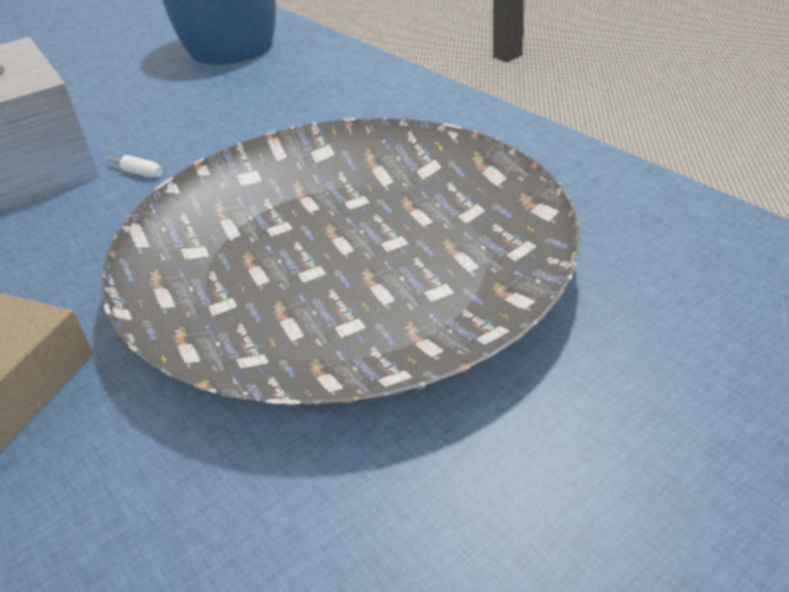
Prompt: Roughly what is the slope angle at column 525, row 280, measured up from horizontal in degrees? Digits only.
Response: 22

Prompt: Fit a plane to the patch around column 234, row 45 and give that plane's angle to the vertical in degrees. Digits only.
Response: 16

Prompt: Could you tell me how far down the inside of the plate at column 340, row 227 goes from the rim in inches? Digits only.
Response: 0.9

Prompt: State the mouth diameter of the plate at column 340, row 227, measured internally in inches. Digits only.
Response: 10.0

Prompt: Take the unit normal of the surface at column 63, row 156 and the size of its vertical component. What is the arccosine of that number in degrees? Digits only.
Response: 90

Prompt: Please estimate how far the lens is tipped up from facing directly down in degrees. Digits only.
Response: 50

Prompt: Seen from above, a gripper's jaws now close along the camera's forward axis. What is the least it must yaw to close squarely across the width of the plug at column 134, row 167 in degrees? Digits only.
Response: 29

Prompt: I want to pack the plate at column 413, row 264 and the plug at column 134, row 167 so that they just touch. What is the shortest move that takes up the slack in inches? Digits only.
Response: 1.9

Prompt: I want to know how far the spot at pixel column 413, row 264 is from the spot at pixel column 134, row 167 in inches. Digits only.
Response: 8.9

